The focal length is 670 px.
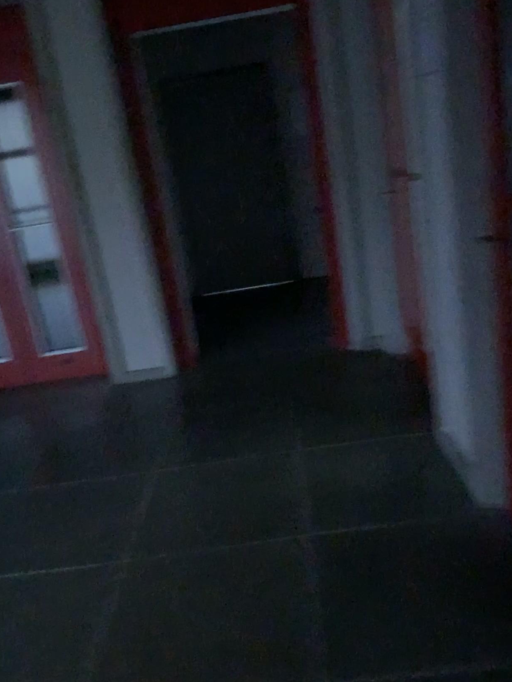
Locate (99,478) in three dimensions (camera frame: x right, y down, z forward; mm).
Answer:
(-734, 646, 3132)

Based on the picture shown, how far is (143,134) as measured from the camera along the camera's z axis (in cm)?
407

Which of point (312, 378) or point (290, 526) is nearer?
point (290, 526)

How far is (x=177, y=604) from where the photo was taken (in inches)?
84.7

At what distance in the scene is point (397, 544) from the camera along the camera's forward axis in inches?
89.3

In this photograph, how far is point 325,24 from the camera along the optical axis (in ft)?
12.6

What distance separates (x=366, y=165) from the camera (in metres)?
3.96

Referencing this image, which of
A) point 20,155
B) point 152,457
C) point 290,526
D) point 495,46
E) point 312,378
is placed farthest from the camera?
point 20,155

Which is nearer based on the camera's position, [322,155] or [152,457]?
[152,457]

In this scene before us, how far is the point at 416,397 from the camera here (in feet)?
11.3

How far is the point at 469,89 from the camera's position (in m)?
1.96

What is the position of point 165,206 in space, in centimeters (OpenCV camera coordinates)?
(-59, -87, 432)

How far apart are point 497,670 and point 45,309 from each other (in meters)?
3.70

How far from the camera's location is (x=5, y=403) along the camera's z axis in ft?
14.4

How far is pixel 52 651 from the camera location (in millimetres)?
2039

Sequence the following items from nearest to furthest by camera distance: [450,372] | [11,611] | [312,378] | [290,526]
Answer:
[11,611] → [290,526] → [450,372] → [312,378]

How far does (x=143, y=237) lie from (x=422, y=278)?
6.29ft

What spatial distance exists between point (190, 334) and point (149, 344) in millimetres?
326

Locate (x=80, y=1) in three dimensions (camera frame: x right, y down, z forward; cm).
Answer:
(-99, -192, 377)

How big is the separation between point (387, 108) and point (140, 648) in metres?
2.82

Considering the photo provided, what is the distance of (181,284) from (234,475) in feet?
6.19

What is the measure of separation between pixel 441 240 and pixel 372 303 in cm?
164

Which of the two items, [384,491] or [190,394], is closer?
[384,491]
